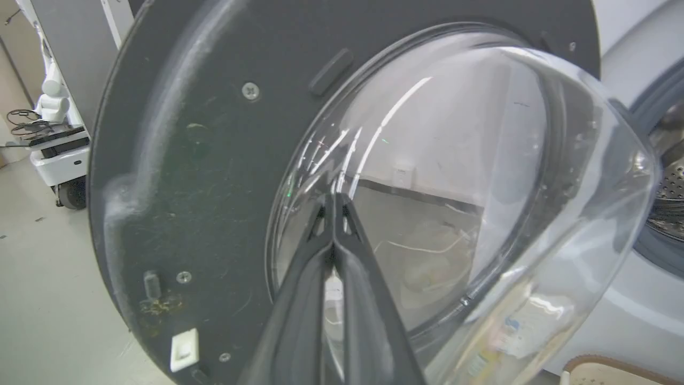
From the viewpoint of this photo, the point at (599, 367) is 0.384 meters away.
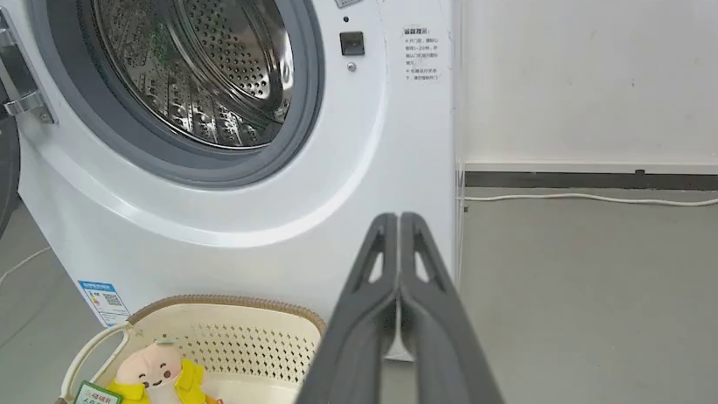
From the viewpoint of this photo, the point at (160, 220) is 0.598 meters away.
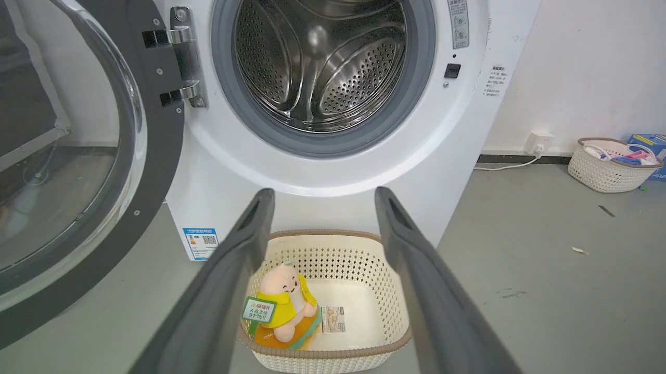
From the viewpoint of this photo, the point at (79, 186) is 0.283 meters away.
